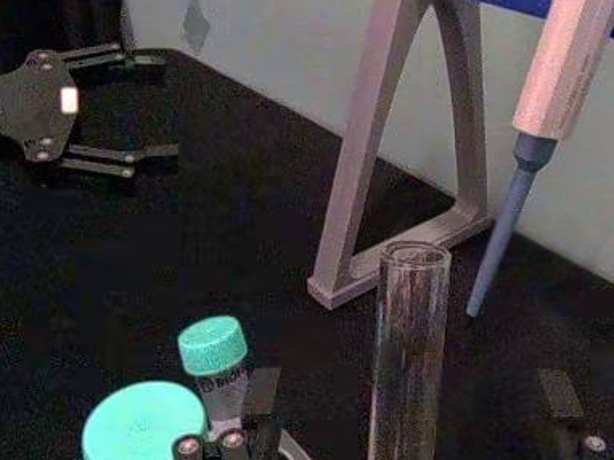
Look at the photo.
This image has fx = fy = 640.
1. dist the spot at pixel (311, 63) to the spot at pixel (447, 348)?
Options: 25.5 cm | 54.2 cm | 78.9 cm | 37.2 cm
37.2 cm
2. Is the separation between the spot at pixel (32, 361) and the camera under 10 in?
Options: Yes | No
No
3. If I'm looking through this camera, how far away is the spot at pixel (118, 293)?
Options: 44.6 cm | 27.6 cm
44.6 cm
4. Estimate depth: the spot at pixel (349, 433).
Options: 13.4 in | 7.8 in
13.4 in
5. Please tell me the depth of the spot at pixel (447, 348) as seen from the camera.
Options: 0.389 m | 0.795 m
0.389 m
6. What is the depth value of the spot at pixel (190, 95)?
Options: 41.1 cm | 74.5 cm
74.5 cm
